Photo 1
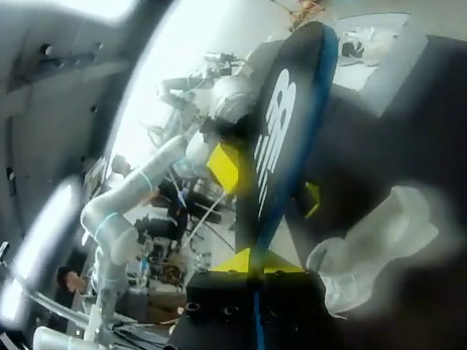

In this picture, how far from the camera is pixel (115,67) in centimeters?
~343 centimetres
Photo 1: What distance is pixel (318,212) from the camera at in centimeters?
~49 centimetres
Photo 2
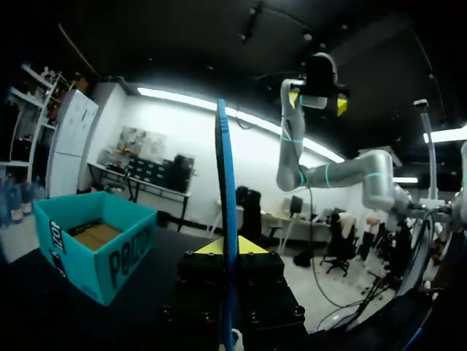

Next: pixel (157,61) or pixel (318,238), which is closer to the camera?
Pixel (157,61)
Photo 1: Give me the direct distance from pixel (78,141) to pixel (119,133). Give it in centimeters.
~101 centimetres
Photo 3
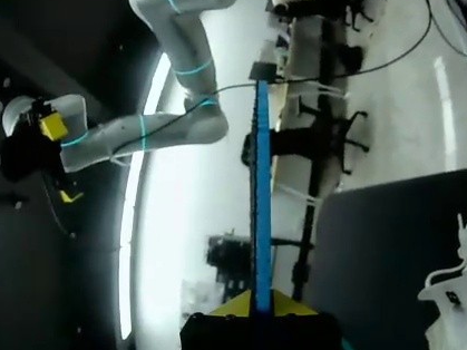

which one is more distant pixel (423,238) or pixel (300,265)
Pixel (300,265)
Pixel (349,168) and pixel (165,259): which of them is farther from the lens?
Pixel (165,259)
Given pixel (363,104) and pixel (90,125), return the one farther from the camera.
Pixel (90,125)
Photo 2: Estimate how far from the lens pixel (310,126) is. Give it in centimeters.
~315 centimetres
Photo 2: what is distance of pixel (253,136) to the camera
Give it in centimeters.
~331 centimetres
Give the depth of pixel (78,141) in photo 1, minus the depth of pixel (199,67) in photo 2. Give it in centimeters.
124 centimetres
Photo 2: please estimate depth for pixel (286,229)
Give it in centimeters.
~317 centimetres
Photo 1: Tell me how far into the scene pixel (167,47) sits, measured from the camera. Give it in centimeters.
~364 centimetres
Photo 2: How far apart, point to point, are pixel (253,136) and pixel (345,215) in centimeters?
~265 centimetres
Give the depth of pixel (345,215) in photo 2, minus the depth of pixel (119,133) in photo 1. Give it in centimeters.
-174 centimetres
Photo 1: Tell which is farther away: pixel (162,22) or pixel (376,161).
Pixel (162,22)
